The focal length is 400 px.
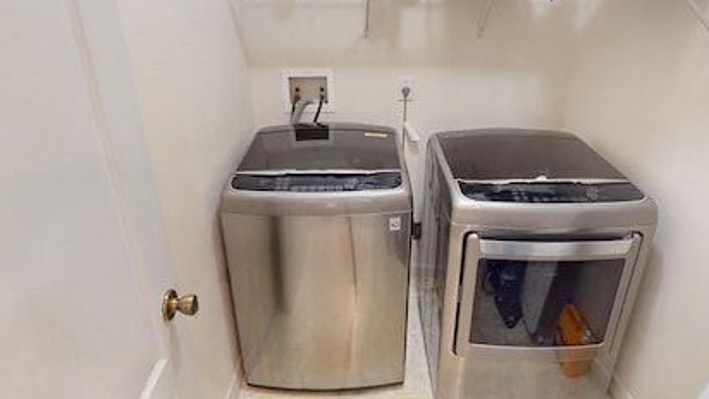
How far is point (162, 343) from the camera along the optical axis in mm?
775

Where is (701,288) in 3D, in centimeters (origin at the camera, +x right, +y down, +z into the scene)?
(101, 25, 118)

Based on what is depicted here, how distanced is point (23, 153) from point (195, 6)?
93 centimetres

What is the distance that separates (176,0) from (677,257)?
166 cm

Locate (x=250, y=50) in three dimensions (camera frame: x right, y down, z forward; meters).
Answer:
(-0.46, -0.67, 1.75)

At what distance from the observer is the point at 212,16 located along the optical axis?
1.33 meters

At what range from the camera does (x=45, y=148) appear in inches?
18.4

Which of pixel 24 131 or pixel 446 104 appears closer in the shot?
pixel 24 131

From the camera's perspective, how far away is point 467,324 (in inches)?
54.7

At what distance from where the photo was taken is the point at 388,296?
1439 mm

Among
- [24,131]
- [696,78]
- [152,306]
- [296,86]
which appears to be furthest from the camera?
[296,86]

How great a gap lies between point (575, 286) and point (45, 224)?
143cm

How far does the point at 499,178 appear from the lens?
146 centimetres

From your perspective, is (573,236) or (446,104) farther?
(446,104)

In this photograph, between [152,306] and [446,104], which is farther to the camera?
[446,104]

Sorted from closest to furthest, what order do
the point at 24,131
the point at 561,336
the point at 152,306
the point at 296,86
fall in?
the point at 24,131, the point at 152,306, the point at 561,336, the point at 296,86

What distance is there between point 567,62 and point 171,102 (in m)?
1.69

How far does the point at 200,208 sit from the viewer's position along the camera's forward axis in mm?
1251

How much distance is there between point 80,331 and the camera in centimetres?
55

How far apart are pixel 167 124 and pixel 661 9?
1539 mm

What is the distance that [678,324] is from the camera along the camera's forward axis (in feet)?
4.18

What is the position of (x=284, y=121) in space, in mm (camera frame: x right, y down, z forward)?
(-330, -383, 1909)

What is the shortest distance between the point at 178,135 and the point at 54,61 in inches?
24.6
